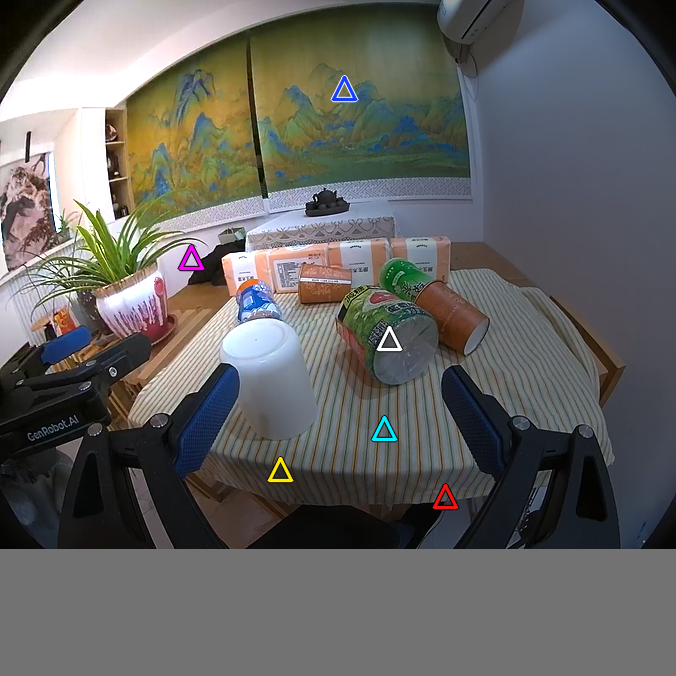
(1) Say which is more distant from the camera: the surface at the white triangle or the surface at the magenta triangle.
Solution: The surface at the magenta triangle
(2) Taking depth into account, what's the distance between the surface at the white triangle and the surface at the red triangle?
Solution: 173 mm
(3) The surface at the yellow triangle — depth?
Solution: 188 mm
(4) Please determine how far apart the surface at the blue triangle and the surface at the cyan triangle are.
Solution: 1916 mm
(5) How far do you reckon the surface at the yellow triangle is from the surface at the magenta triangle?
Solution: 2330 mm
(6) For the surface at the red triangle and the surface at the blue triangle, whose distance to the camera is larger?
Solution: The surface at the blue triangle
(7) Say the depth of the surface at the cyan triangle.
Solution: 217 mm
